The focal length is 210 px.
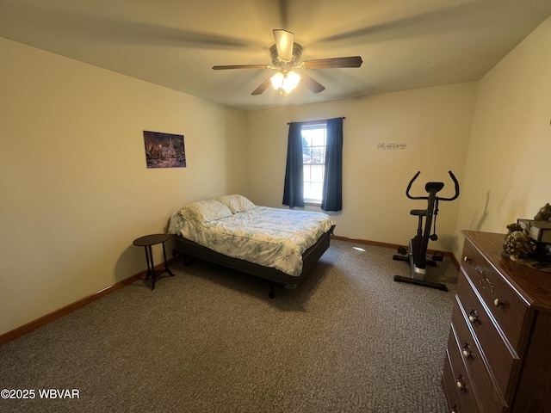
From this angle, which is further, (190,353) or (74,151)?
(74,151)

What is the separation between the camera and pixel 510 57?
206 cm

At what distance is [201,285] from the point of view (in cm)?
265

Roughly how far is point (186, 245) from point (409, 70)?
3.55 m

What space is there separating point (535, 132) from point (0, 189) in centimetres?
437

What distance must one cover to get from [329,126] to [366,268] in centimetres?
240

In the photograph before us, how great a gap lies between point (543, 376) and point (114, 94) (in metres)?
3.70

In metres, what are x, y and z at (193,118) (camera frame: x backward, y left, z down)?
(-3.35, 1.29, -1.39)

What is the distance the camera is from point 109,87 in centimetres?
239

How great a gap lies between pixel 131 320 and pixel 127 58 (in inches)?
102

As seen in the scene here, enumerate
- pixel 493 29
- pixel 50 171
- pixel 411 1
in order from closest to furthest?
pixel 411 1, pixel 493 29, pixel 50 171

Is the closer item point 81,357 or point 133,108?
point 81,357

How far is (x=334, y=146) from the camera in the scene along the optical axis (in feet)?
12.2

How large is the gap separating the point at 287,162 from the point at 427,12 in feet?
9.38

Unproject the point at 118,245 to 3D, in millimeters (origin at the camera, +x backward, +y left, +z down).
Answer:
(-2592, 1908, 476)

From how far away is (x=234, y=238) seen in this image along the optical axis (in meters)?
2.54

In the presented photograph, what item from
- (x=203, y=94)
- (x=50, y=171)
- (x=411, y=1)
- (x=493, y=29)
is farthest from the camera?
(x=203, y=94)

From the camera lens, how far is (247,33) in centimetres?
176

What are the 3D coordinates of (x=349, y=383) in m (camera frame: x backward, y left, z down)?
(-1.45, -0.50, 1.20)

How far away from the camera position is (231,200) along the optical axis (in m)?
3.63

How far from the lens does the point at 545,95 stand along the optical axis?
5.25ft

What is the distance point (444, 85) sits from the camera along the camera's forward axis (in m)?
2.98

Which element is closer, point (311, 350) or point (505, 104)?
point (311, 350)
